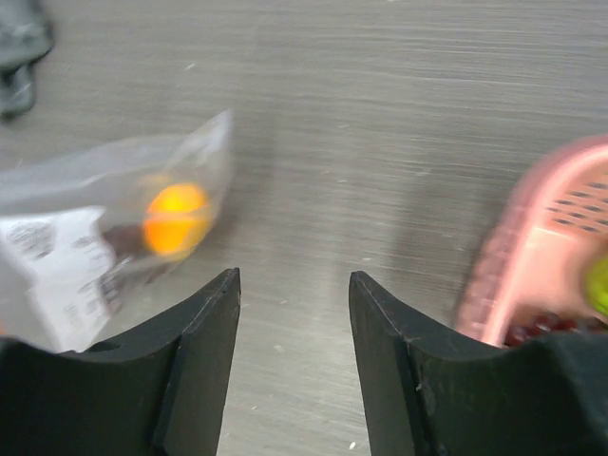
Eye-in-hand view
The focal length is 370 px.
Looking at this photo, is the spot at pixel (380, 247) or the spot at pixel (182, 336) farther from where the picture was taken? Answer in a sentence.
The spot at pixel (380, 247) is more distant.

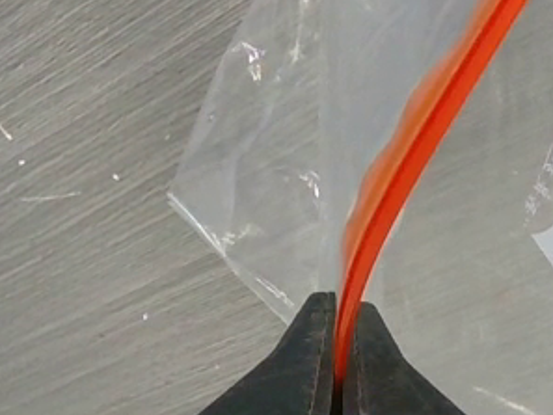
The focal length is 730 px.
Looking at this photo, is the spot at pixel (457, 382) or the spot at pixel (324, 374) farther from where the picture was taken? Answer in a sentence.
The spot at pixel (457, 382) is more distant.

